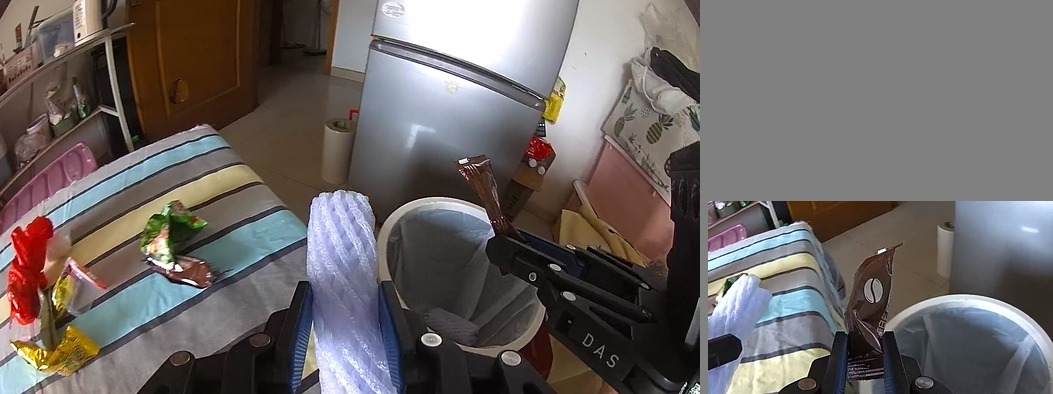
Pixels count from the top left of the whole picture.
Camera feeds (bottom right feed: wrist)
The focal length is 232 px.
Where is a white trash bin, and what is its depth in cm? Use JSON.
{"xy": [1052, 360], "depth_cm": 19.3}
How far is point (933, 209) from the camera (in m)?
1.688
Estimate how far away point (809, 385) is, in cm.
7.7
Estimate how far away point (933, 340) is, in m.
0.327
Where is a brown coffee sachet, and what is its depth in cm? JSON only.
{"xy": [870, 311], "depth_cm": 12.5}
